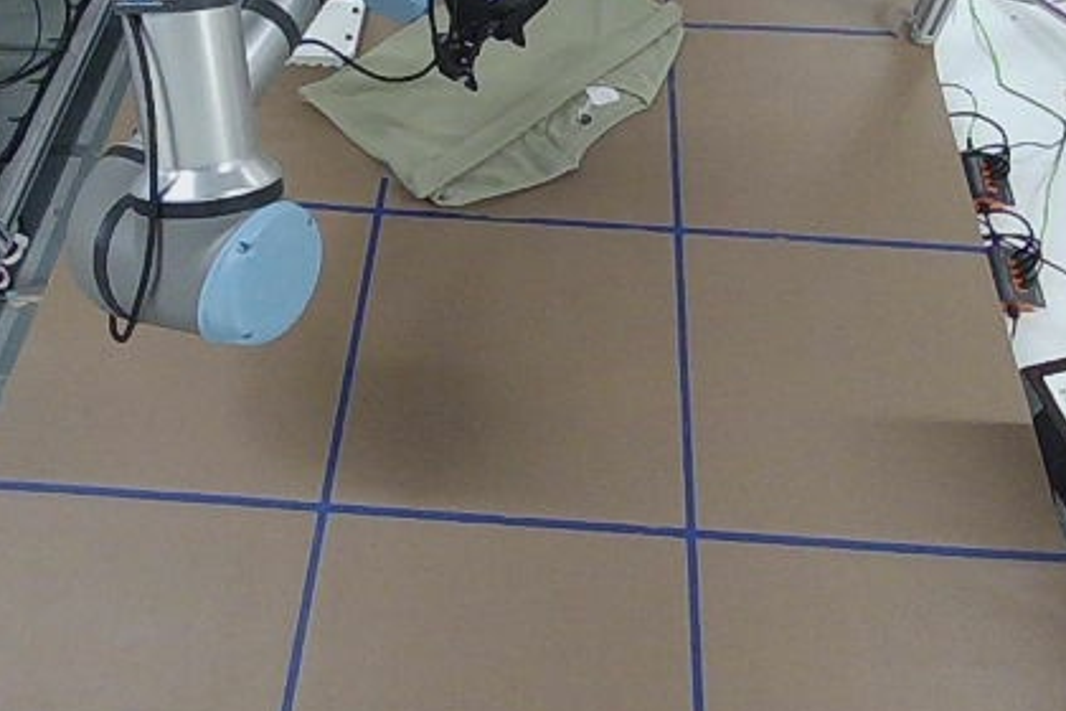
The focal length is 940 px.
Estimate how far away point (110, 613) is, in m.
0.957
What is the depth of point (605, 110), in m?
1.369
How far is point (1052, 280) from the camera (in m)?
1.315
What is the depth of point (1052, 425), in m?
1.112
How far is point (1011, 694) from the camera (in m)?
0.914
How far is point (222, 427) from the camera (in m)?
1.073
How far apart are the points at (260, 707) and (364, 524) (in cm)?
19.8
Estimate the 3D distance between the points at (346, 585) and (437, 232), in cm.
45.6
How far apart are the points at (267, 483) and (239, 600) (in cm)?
12.5
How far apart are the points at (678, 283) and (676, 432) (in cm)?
20.6
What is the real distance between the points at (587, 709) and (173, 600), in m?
0.433
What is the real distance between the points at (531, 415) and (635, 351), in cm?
15.2
